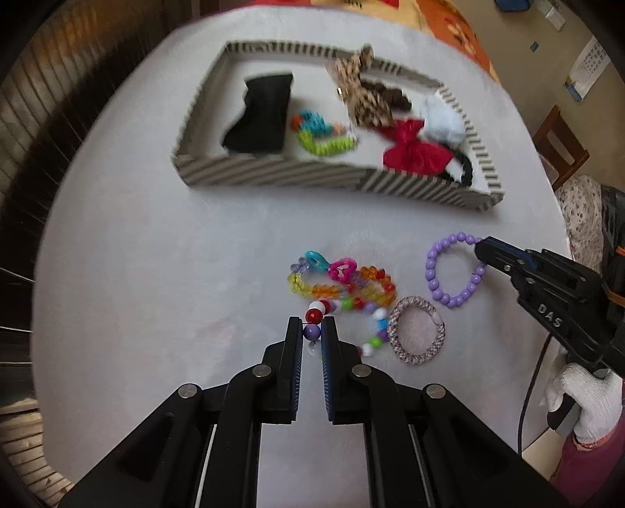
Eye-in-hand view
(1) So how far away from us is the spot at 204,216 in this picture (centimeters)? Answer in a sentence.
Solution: The camera sees the spot at 204,216 at a depth of 17.0 centimeters.
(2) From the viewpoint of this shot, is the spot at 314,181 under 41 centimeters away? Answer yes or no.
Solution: Yes.
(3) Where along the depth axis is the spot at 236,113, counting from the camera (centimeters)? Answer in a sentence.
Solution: The spot at 236,113 appears at a camera distance of 20.3 centimeters.
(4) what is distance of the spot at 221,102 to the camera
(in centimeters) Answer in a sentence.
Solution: The estimated depth of the spot at 221,102 from the camera is 20.3 centimeters.
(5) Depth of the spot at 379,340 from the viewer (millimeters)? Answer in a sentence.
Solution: Along the camera's viewing axis, the spot at 379,340 is 170 millimeters out.
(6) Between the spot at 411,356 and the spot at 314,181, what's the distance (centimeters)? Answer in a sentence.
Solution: The spot at 411,356 and the spot at 314,181 are 16.0 centimeters apart.
